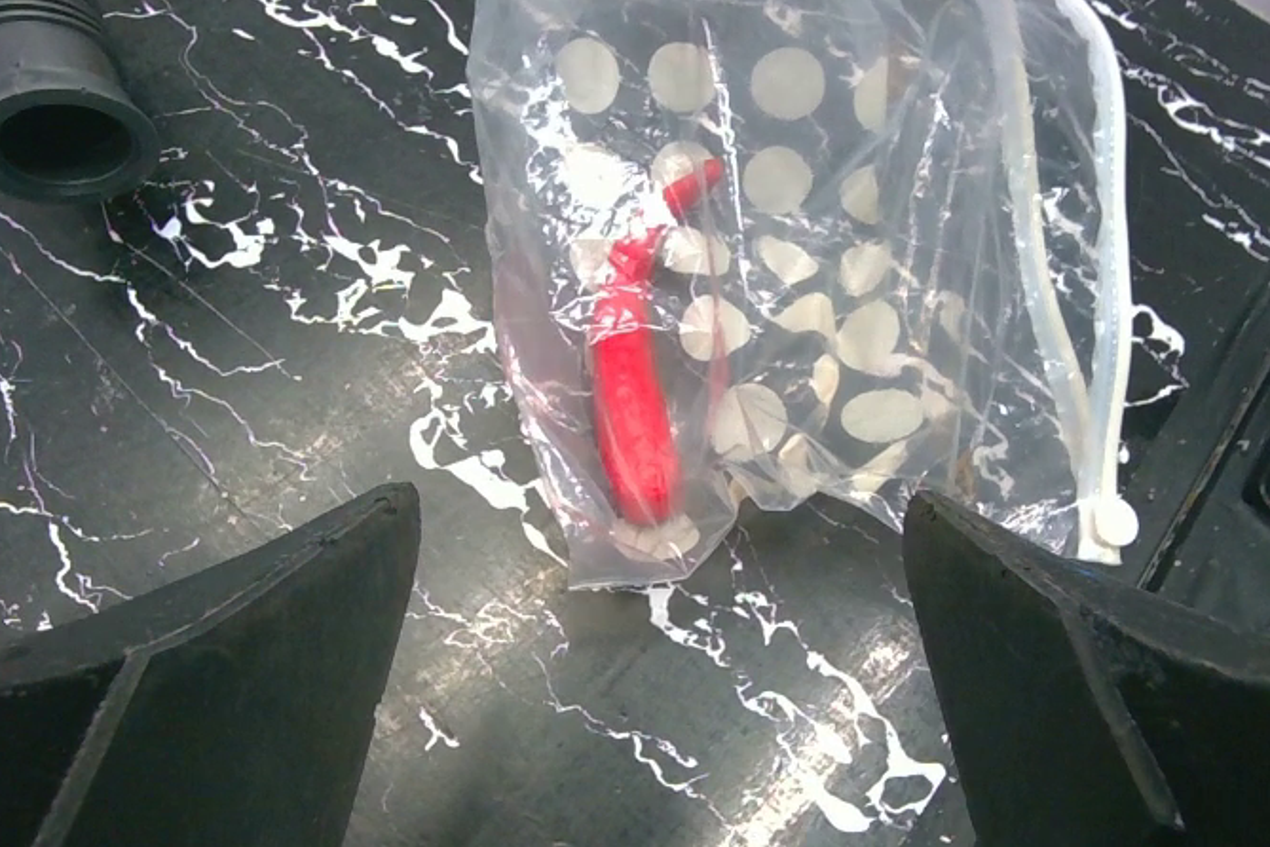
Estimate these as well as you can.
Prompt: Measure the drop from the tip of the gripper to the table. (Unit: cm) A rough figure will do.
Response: Around 14 cm.

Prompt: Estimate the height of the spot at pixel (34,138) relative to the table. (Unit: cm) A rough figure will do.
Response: Around 4 cm.

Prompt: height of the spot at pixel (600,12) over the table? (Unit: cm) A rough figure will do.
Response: Around 9 cm.

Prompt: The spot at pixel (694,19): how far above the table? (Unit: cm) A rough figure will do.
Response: Around 9 cm.

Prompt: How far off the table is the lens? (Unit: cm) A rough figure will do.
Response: Around 28 cm.

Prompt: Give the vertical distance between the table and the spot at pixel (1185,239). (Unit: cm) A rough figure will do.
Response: Around 0 cm.

